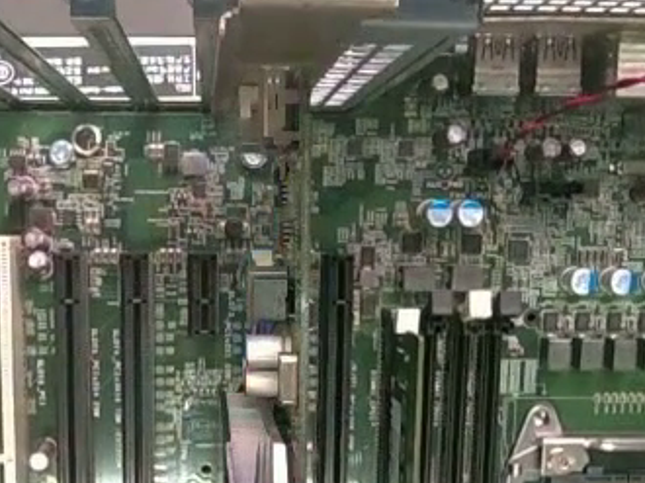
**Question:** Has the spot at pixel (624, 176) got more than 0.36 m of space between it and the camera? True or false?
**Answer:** False.

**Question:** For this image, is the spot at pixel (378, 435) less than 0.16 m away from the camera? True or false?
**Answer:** False.

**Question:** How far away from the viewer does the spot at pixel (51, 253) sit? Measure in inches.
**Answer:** 9 in.

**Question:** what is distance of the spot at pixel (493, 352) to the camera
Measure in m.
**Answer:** 0.25 m.

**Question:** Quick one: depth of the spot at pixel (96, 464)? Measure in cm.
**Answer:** 23 cm.

